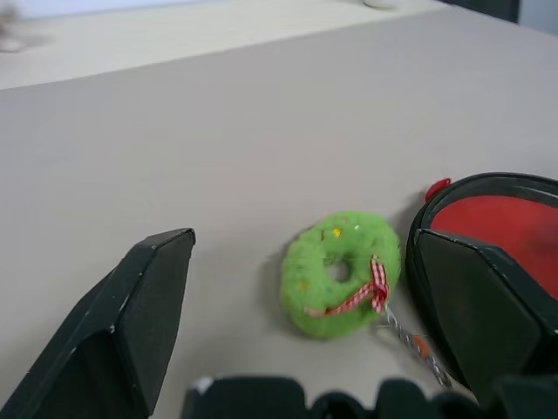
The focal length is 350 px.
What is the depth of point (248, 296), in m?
0.18
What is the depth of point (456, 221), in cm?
21.6
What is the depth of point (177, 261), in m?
0.09
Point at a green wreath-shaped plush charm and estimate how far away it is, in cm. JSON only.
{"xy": [328, 307], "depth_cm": 16.1}
